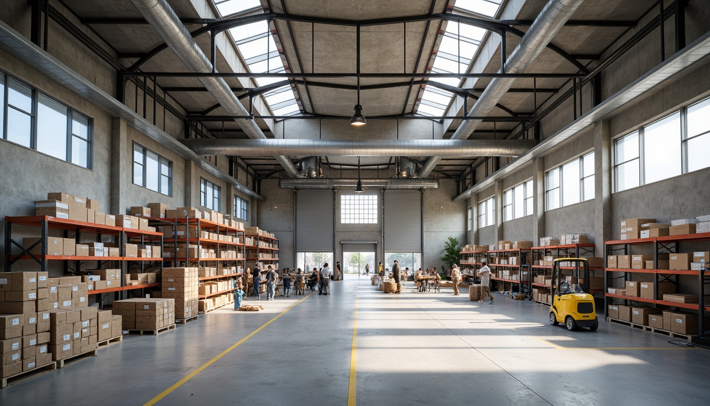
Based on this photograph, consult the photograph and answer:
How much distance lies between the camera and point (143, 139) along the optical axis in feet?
59.2

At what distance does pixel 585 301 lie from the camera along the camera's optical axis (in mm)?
12773

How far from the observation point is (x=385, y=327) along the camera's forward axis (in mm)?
13836

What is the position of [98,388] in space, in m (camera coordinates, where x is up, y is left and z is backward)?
(-2.88, 3.99, -7.43)

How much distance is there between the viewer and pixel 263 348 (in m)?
10.7

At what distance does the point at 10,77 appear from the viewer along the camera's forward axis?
1111cm

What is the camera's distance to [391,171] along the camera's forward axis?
3978 cm

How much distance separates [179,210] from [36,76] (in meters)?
7.20

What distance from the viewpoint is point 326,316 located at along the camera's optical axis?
16.5 metres

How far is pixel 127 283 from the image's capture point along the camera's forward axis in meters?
14.4

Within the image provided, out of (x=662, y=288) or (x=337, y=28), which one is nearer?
(x=662, y=288)

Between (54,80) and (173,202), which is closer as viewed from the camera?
(54,80)

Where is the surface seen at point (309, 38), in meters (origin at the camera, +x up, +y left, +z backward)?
(5.69, 1.58, -16.56)

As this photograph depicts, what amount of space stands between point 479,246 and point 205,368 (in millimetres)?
25812

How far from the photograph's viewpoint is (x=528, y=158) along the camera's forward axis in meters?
23.3

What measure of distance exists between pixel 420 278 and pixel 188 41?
795 inches

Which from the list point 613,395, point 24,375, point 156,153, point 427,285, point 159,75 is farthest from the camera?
point 427,285

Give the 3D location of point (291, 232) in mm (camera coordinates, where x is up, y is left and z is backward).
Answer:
(-2499, 5331, -40000)

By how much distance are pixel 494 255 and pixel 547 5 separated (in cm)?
2289

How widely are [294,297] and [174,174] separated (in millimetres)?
8713

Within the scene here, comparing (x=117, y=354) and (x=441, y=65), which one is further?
(x=441, y=65)

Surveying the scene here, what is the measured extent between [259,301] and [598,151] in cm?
1587

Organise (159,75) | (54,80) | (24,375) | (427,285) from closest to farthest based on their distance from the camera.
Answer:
(24,375) → (54,80) → (159,75) → (427,285)
